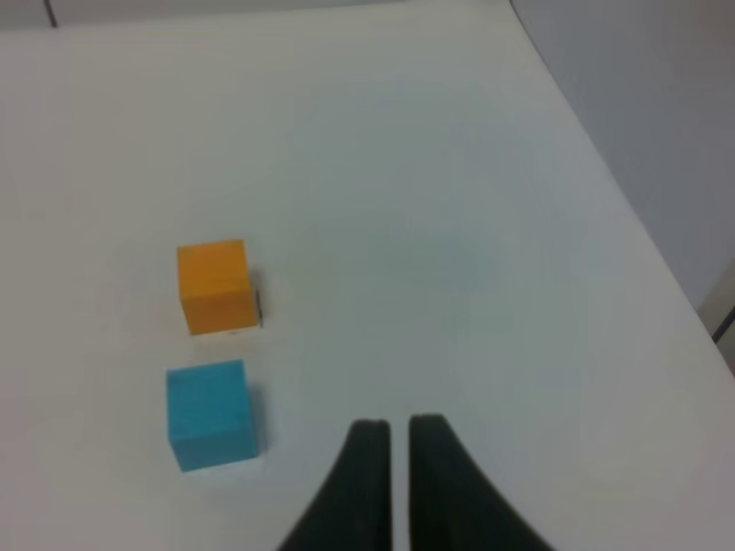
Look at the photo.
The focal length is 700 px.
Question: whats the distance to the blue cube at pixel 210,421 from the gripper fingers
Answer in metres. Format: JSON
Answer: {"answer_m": 0.257}

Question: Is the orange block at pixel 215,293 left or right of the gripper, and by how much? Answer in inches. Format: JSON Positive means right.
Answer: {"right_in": -3.3}

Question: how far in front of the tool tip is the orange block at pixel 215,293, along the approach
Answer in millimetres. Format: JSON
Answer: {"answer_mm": 278}

